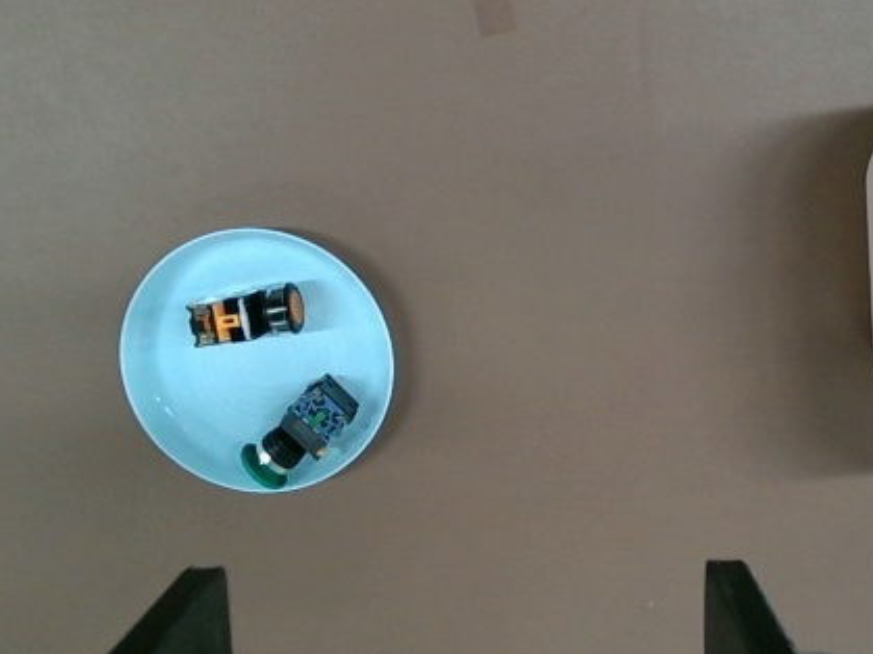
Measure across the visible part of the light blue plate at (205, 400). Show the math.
True size ≈ 18.4 cm
Edges: (121, 361), (392, 361)
Size in pixels = 392 - 121 = 271 px
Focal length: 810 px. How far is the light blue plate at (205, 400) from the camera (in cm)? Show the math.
Depth = focal length * true size / size in pixels = 810 * 18.4 / 271 = 55.0 cm
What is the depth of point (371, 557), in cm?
58.9
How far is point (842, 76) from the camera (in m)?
0.527
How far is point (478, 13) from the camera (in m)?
0.520
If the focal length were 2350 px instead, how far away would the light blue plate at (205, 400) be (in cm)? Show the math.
Depth = focal length * true size / size in pixels = 2350 * 18.4 / 271 = 159.6 cm
